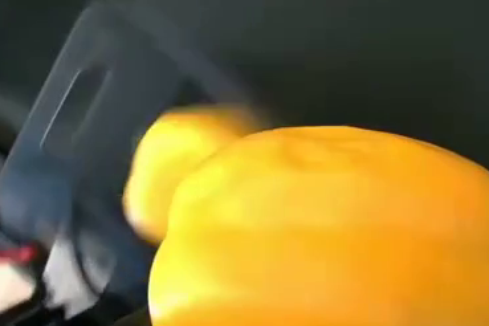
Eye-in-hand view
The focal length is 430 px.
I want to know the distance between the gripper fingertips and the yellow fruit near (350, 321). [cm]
4.5 cm
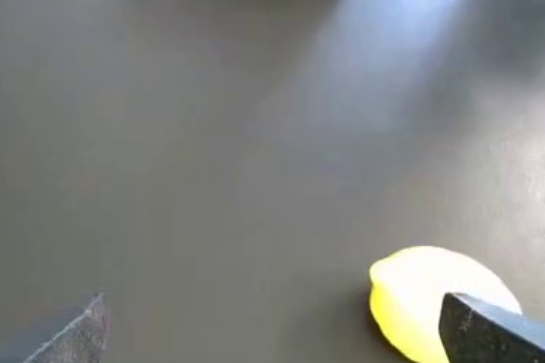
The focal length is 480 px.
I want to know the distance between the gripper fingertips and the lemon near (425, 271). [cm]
12.5 cm
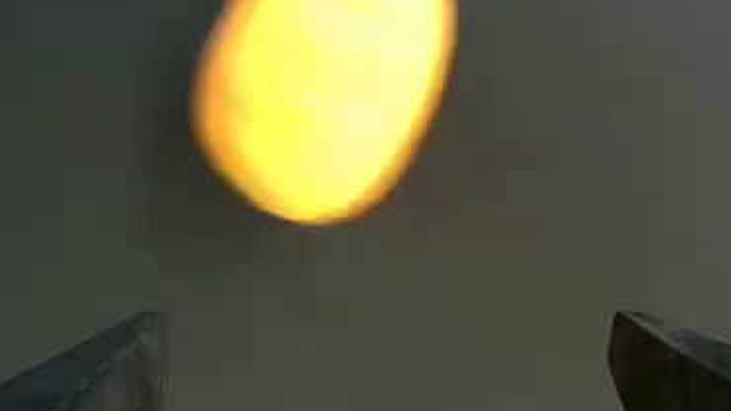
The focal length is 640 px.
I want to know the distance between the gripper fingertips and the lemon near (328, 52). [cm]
6.6 cm
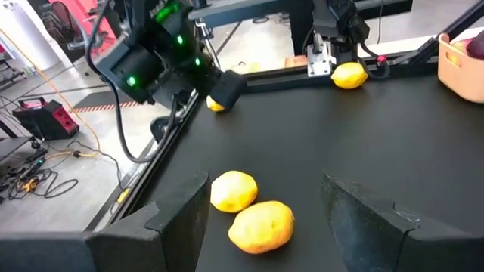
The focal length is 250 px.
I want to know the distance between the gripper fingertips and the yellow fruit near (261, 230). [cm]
18.1 cm
